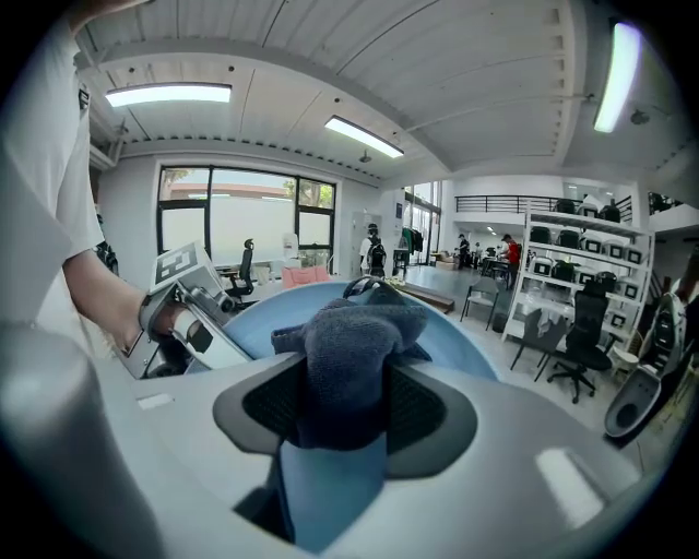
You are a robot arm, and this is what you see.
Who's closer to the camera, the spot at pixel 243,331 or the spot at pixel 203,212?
spot at pixel 243,331

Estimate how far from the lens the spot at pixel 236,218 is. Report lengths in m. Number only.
2.63

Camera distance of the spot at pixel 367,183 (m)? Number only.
3.79

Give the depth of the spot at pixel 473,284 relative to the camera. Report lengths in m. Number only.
2.40

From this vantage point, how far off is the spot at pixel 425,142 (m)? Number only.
1.92

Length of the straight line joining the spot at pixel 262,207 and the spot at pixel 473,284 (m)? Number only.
4.06

